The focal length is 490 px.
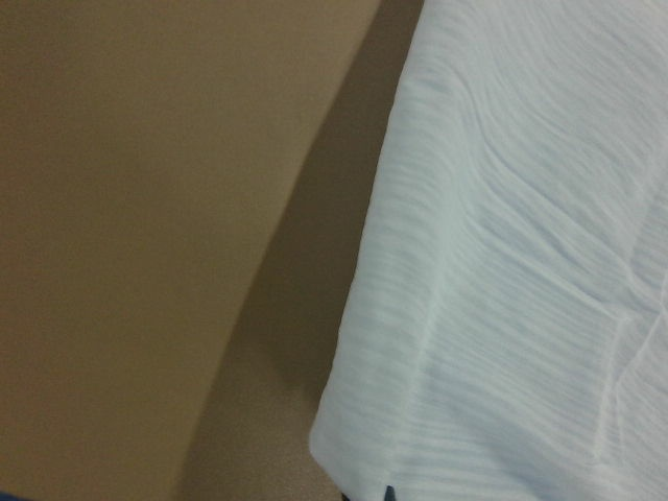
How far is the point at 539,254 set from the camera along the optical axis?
0.208 metres

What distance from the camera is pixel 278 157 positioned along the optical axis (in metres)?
0.182

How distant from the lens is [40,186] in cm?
16.2

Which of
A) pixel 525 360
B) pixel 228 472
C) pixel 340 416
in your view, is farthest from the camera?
pixel 525 360

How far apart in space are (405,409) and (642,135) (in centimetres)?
16.8

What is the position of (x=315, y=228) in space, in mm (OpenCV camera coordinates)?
(-7, -10, 187)

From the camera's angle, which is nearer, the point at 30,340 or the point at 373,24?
the point at 30,340

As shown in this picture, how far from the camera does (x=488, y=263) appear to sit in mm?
203

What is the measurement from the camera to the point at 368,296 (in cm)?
16.7

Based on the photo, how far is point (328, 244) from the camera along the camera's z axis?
7.41 inches

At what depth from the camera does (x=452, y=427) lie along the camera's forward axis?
19.4cm

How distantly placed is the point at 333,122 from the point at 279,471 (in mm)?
136

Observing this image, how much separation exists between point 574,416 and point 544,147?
0.119 m

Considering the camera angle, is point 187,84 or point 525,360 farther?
point 525,360

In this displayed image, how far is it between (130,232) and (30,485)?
0.306ft

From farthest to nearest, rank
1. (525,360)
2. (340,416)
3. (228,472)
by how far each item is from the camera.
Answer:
(525,360), (228,472), (340,416)

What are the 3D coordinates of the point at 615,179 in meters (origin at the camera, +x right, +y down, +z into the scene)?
(0.126, -0.034, 0.218)

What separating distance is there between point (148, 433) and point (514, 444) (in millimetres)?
144

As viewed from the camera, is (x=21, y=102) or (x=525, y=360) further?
(x=525, y=360)

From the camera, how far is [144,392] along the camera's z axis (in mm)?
173

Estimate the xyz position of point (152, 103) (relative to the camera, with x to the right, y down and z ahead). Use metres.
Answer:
(-0.064, -0.052, 0.170)

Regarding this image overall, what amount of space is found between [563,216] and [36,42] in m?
0.212

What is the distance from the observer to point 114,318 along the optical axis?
0.170 meters
